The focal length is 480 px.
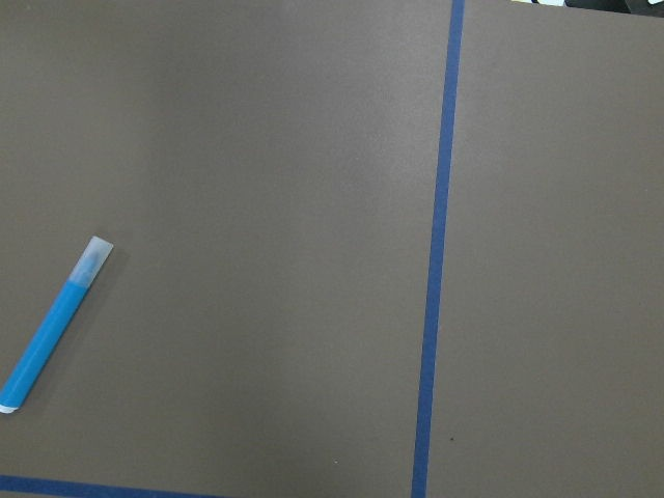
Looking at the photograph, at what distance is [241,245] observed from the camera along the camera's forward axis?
354 mm

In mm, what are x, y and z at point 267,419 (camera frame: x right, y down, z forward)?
(-46, 121, 337)

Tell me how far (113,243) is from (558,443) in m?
0.352

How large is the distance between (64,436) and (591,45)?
19.57 inches

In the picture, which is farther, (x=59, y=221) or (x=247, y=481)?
(x=59, y=221)

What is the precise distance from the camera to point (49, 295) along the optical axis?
13.58 inches

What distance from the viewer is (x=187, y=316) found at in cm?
34.6

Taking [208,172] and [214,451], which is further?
[208,172]

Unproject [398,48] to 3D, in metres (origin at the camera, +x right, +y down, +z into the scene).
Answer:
(0.053, -0.159, 0.381)

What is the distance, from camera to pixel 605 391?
1.135 feet

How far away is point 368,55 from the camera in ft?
1.245

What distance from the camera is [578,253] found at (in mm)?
361

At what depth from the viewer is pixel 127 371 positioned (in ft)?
1.111

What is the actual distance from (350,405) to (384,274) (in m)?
0.097

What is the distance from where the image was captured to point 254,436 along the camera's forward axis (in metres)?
0.335

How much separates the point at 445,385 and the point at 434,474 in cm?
6.1

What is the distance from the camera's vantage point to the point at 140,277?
1.144 feet

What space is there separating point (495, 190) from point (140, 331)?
11.14 inches

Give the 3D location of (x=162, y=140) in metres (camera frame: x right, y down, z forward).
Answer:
(-0.129, -0.081, 0.364)

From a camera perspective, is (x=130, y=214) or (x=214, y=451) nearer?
(x=214, y=451)

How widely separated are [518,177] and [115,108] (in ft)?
1.029
